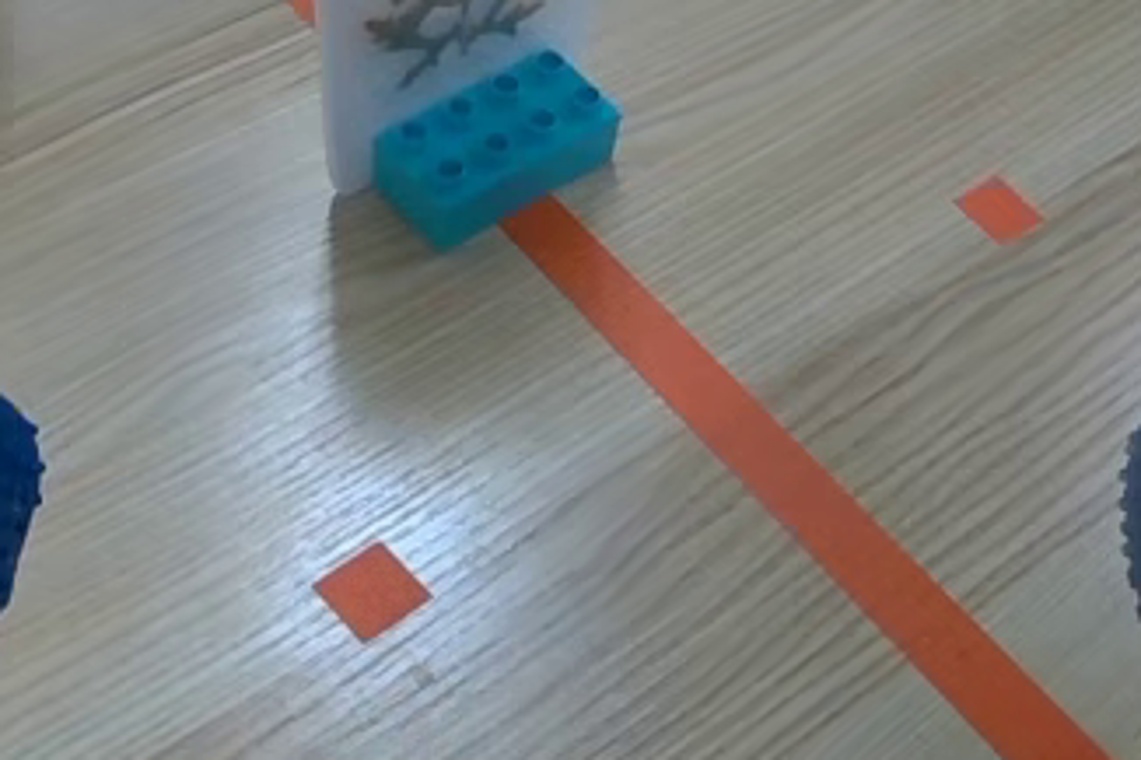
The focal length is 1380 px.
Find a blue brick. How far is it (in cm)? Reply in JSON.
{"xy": [519, 131], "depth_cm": 37.5}
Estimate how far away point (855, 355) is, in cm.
35.9
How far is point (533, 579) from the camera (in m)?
0.321
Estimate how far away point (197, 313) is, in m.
0.360
